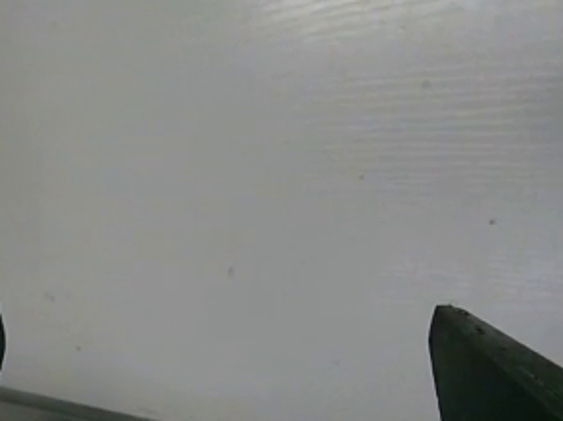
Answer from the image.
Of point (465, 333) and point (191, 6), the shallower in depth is point (465, 333).
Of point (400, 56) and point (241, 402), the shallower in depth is point (400, 56).
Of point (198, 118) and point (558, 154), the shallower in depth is point (558, 154).
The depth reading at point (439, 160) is 31.8 cm.
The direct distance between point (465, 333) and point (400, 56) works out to 20.4 cm.
